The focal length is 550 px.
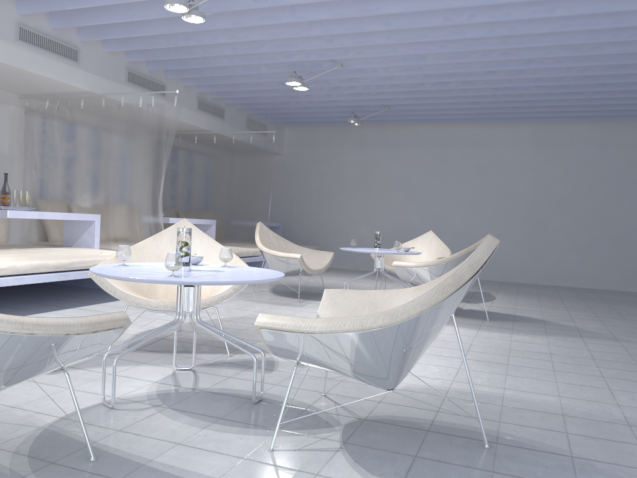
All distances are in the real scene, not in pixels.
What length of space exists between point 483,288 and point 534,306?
1628 millimetres

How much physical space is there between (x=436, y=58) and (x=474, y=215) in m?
3.90

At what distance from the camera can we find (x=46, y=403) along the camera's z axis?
2.19 metres

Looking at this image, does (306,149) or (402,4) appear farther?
(306,149)

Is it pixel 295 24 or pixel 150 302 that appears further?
pixel 295 24

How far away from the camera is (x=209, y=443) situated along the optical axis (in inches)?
74.0

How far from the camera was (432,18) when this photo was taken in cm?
457

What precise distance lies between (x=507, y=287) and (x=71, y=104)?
6121mm

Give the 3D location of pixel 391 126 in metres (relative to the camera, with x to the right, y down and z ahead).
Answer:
(1.25, -1.93, 9.43)

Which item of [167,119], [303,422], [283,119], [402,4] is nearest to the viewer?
[303,422]

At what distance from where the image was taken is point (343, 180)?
974cm

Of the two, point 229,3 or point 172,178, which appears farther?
point 172,178

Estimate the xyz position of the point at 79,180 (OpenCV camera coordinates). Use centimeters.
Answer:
(-249, -61, 576)

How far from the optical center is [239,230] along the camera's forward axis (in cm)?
758

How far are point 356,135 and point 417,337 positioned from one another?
8168 millimetres

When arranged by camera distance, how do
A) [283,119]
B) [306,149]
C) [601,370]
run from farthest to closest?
[306,149] > [283,119] > [601,370]

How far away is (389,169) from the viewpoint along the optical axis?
9.44 metres

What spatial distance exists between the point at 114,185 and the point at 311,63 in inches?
97.9

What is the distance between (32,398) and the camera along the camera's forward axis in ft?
7.34

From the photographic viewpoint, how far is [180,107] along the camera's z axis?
5294 millimetres

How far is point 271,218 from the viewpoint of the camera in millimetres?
10237

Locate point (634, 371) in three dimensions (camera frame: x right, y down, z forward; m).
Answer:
(1.84, 0.77, 3.22)

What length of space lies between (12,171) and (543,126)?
7.36 m
